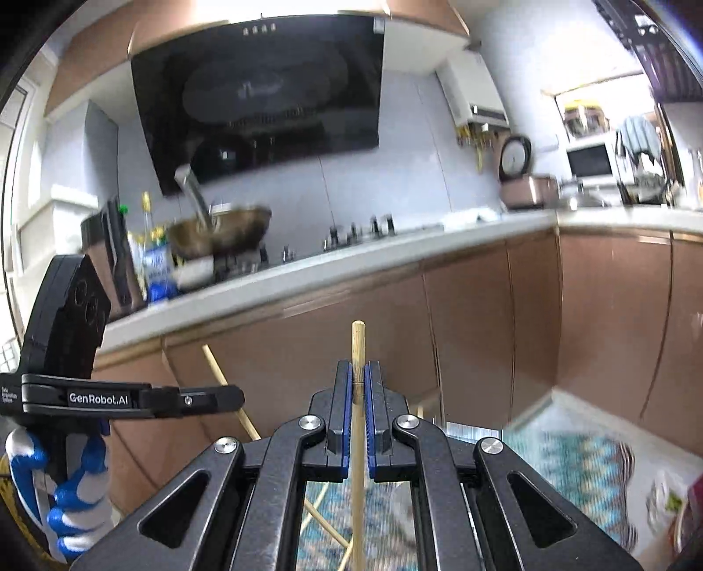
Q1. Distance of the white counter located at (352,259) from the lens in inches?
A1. 20.2 inches.

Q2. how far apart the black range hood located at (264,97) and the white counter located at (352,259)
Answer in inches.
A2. 25.3 inches.

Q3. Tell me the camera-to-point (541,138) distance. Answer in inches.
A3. 40.7 inches.

